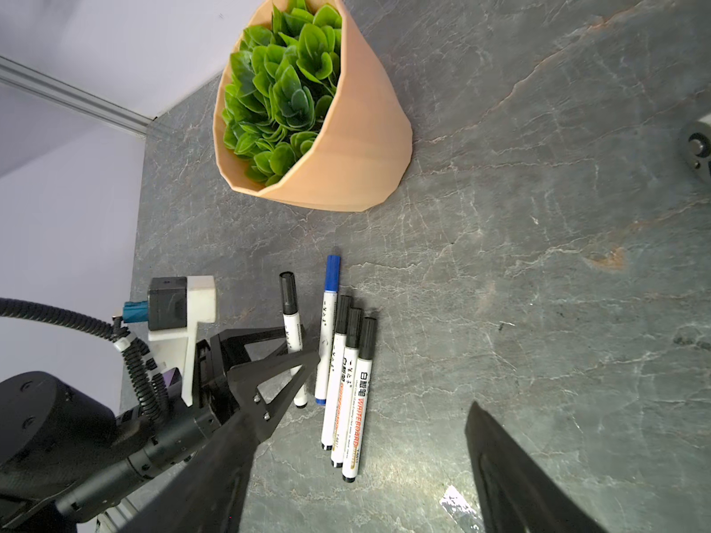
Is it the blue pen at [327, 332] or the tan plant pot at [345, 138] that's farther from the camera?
The blue pen.
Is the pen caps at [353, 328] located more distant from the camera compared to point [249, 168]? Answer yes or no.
Yes.
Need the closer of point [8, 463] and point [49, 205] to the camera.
Point [8, 463].
